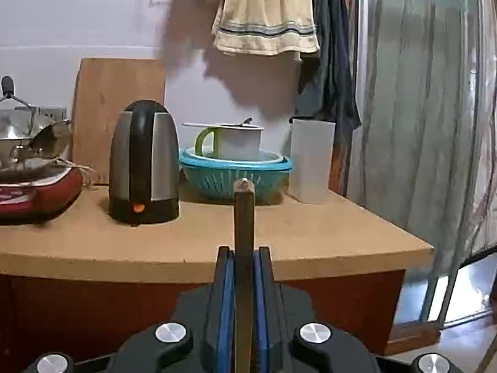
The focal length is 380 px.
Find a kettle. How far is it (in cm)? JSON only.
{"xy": [145, 162], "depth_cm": 68.6}
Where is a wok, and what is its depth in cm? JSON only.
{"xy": [6, 143], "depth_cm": 63.3}
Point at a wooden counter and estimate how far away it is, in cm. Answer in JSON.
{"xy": [134, 246], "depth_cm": 60.3}
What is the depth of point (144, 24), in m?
1.032
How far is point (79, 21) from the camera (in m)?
0.986
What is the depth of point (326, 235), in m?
0.728
